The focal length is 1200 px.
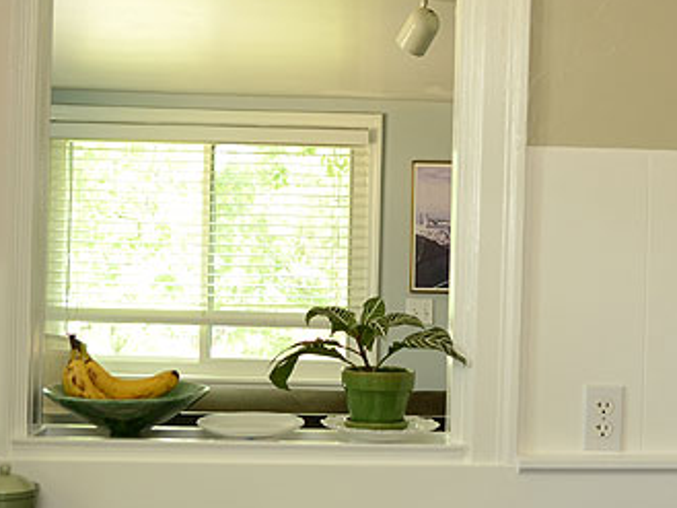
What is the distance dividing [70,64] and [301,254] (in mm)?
1441

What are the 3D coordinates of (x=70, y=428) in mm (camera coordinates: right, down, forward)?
(-494, 323, 2210)

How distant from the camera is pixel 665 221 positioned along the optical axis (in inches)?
84.9

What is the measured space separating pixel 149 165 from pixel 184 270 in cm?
57

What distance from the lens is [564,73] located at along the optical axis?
7.05 feet

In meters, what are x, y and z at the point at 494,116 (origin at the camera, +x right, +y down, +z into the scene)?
(0.28, -0.24, 2.13)

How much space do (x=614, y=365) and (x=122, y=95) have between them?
14.6ft

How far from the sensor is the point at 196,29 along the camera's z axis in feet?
17.2

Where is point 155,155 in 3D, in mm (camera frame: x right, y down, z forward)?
(-933, -502, 6154)

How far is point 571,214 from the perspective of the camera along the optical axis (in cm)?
214

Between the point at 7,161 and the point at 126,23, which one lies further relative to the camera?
the point at 126,23

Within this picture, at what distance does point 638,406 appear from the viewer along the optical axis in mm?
2143

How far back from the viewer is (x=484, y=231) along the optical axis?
6.96 ft

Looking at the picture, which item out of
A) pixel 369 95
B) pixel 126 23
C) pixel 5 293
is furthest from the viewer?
pixel 369 95

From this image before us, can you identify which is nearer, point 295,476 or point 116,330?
point 295,476

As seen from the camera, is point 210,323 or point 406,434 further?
point 210,323

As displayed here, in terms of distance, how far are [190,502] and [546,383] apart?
662 mm

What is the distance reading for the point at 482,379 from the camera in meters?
2.11

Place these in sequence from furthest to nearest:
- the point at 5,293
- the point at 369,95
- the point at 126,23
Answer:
the point at 369,95 → the point at 126,23 → the point at 5,293

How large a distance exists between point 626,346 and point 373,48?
11.2 feet

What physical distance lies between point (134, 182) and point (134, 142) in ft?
0.66

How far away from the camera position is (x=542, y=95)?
2146 mm

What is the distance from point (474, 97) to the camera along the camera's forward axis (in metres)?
2.14
